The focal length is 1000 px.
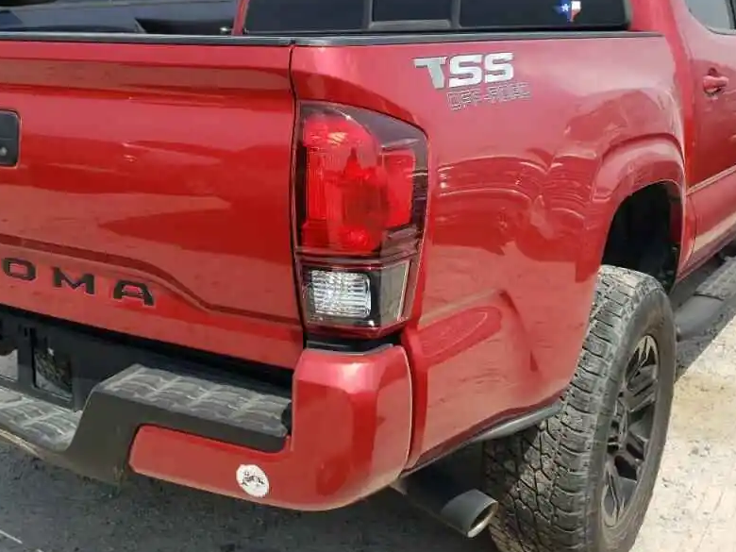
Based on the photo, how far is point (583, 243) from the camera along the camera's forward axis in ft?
8.45

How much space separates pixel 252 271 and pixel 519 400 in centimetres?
78

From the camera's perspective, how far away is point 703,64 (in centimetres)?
358

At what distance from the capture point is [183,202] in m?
2.11

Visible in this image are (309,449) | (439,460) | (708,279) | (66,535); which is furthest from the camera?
(708,279)

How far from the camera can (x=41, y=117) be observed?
2288mm

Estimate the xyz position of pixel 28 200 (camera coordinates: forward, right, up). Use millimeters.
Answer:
(2351, -815, 180)

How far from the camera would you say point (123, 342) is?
241cm

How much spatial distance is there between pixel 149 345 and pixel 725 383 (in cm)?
306

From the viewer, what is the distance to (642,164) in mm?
2892

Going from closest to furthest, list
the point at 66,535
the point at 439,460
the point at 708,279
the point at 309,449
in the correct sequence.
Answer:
1. the point at 309,449
2. the point at 439,460
3. the point at 66,535
4. the point at 708,279

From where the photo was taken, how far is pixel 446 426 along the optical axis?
2209 millimetres

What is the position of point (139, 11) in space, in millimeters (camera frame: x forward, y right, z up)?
(5434, -1277, 1474)

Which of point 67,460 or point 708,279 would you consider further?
point 708,279

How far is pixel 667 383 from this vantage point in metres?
3.27

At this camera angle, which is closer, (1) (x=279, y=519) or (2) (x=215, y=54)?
(2) (x=215, y=54)

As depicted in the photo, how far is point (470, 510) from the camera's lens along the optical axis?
244cm

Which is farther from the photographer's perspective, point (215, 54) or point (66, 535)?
point (66, 535)

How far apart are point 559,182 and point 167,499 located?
1772 mm

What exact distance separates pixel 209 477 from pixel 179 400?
18cm

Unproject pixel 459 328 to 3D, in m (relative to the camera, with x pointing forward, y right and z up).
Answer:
(2.19, 0.19, -0.11)

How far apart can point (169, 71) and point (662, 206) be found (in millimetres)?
1977

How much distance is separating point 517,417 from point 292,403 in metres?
0.68
